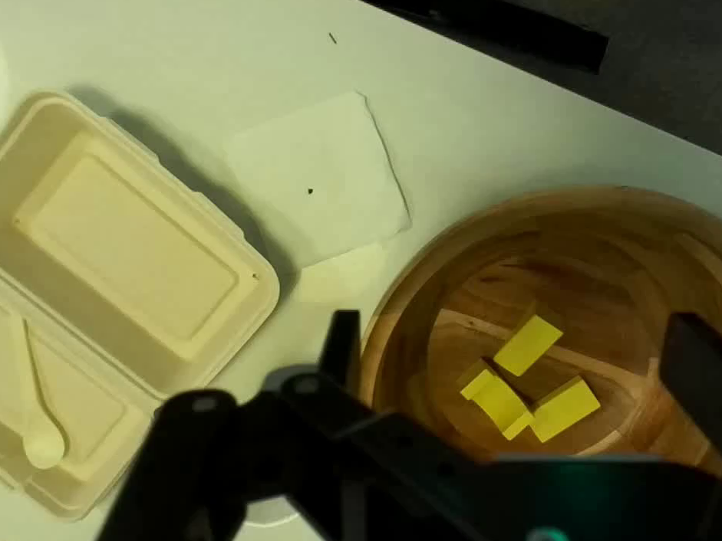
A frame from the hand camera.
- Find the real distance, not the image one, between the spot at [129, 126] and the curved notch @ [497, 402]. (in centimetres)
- In the real scene, the spot at [129, 126] and the curved notch @ [497, 402] are separated by 38.3 cm, point to point.
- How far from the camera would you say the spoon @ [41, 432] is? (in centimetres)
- From the lens, the spoon @ [41, 432] is about 53.6 cm away.
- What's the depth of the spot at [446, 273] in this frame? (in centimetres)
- The z-distance from the camera to the spot at [446, 273] is 42.5 cm.
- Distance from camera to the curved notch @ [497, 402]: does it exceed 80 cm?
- no
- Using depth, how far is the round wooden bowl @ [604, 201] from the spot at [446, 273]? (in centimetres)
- The distance separating the round wooden bowl @ [604, 201] and the spot at [446, 273] is roughly 12.6 cm.
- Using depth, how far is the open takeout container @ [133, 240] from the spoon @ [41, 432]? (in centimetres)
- A string stretched from the open takeout container @ [133, 240] to the spoon @ [41, 432] would measure 20.1 cm.
